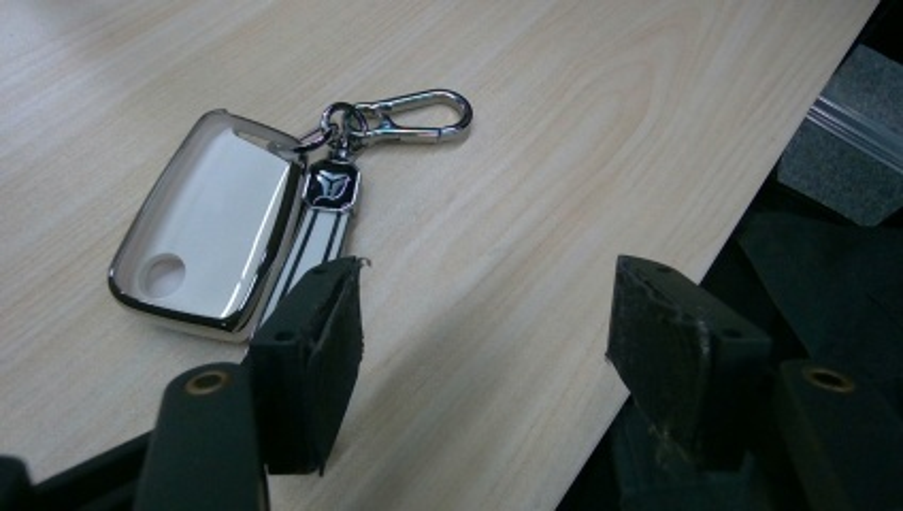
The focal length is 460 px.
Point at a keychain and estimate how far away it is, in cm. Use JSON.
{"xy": [243, 218], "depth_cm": 13.2}
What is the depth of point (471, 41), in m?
0.184
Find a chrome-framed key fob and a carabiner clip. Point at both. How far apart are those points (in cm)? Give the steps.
Chrome-framed key fob: pixel (199, 260), depth ≈ 12.6 cm
Carabiner clip: pixel (386, 133), depth ≈ 15.7 cm
Offset across the image ≈ 6.4 cm
Depth offset = 15.7 − 12.6 = 3.1 cm
Total distance = √(offset across the image² + depth offset²) = √(6.4² + 3.1²) = 7.1 cm
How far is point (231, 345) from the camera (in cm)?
12.9
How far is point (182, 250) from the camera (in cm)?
12.6
